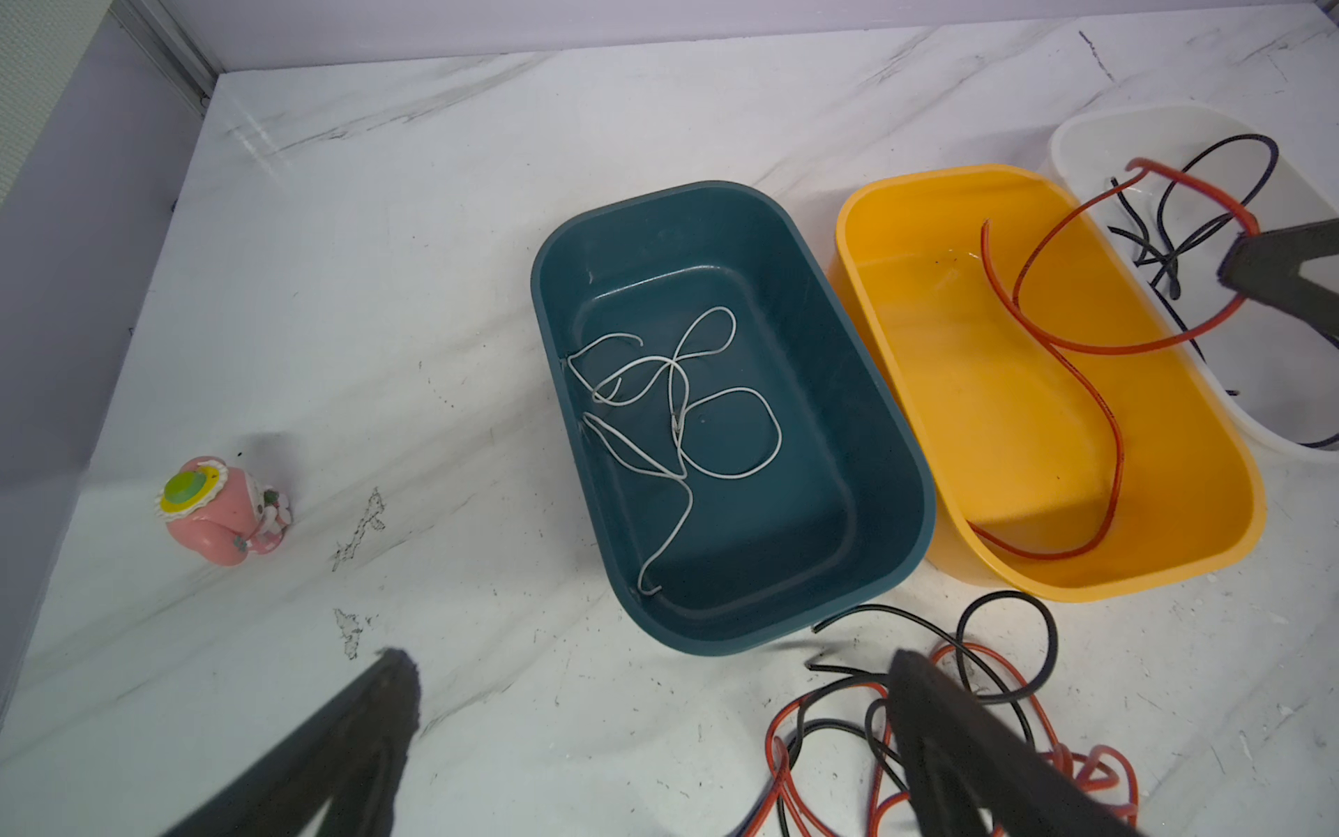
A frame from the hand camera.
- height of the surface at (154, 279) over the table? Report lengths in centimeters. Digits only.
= 0.0
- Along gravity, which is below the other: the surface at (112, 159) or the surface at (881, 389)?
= surface at (112, 159)
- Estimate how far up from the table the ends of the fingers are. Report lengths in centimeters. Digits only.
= 18.1
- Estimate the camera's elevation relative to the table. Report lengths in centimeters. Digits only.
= 28.7
